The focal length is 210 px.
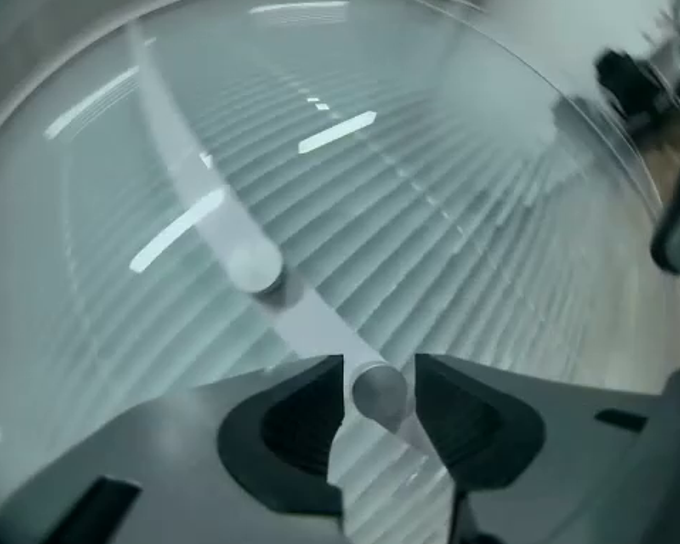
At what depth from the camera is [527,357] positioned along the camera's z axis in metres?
0.154

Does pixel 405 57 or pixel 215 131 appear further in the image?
pixel 405 57

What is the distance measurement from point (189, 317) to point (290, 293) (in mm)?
88

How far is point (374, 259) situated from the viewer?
6.84 inches

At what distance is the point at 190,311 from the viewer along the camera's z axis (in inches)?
6.05

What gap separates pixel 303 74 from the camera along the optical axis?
23.9cm

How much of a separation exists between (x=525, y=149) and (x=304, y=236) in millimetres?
381

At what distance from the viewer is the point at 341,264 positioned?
17.1cm

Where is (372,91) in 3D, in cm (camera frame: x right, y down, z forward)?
(3.7, -25.3, 23.7)

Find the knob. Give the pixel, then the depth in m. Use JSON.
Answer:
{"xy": [378, 391], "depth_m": 0.108}

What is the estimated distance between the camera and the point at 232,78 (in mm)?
230

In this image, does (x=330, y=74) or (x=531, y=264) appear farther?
(x=330, y=74)

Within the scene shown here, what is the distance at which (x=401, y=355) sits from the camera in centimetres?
15.4

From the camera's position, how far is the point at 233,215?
14.7 cm

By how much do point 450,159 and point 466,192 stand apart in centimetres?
4.9

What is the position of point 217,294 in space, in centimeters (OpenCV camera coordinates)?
(-9.2, 1.8, 15.7)

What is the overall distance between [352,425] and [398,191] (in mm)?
201

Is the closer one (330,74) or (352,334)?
(352,334)
